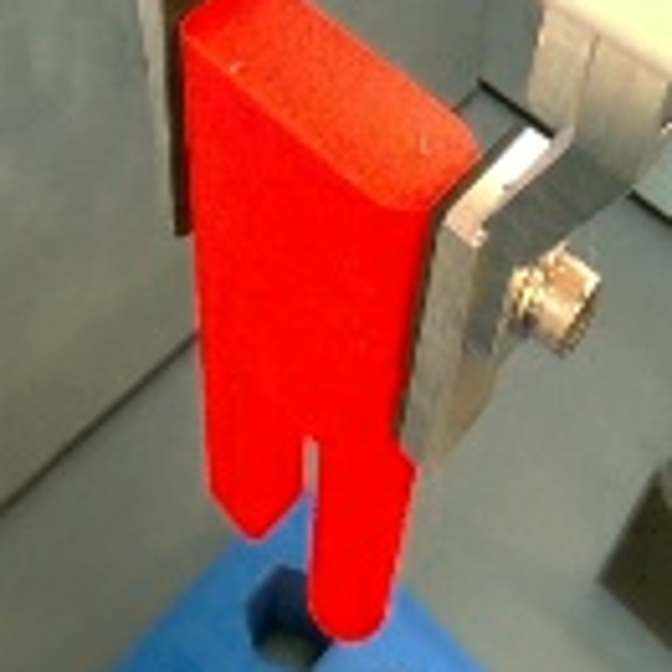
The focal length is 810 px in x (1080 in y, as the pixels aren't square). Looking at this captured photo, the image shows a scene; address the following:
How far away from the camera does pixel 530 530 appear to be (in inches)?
18.40

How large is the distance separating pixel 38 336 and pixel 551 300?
378 millimetres

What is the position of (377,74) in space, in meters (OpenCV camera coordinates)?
(0.006, -0.032, 0.138)

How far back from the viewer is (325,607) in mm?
189

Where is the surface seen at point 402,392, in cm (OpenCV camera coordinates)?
(1.2, 0.8, 14.5)

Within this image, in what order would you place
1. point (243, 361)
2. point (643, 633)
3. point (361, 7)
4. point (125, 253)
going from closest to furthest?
point (243, 361)
point (643, 633)
point (125, 253)
point (361, 7)

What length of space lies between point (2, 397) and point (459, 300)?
371 mm

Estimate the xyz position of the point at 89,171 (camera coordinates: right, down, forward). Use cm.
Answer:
(-14.4, -7.2, 46.8)

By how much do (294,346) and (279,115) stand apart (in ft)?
0.12

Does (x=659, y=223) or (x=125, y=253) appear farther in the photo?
(x=659, y=223)

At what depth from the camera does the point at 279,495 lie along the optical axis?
20.2 centimetres

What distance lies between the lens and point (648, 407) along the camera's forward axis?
527mm

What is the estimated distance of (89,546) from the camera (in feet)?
1.41

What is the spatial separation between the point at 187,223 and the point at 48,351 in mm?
312

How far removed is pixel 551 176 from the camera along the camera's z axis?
0.11m

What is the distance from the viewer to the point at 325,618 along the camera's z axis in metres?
0.19

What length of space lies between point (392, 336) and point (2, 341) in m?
0.35

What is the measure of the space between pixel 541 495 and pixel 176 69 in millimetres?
380

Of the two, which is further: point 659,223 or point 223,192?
point 659,223

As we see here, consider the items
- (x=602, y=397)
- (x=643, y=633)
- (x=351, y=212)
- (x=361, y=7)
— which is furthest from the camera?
(x=361, y=7)

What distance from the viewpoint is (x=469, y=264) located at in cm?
11.8

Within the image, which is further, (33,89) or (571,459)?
(571,459)

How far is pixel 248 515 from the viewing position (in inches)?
8.06
